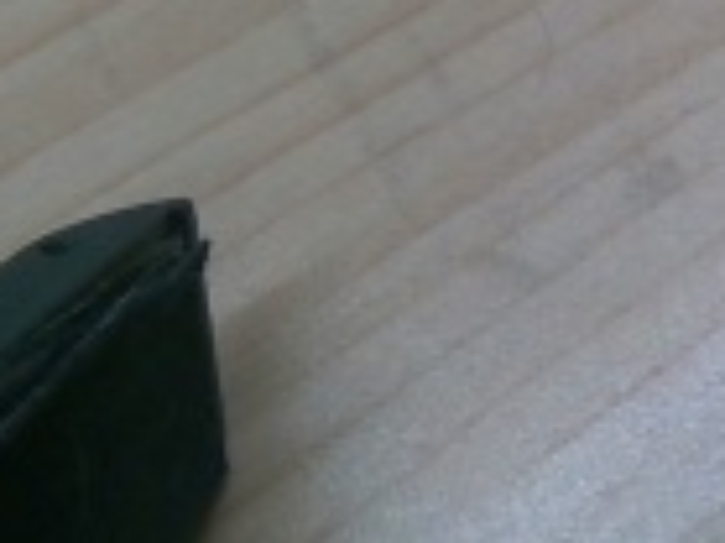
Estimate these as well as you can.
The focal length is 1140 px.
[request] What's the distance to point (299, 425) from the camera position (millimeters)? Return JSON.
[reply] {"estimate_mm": 105}
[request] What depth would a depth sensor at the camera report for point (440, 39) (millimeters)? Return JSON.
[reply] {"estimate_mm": 118}
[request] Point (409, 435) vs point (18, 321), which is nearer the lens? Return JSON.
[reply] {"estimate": "point (18, 321)"}
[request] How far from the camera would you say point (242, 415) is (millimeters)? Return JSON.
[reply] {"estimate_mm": 107}
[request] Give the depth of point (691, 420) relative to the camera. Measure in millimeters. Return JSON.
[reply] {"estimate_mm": 96}
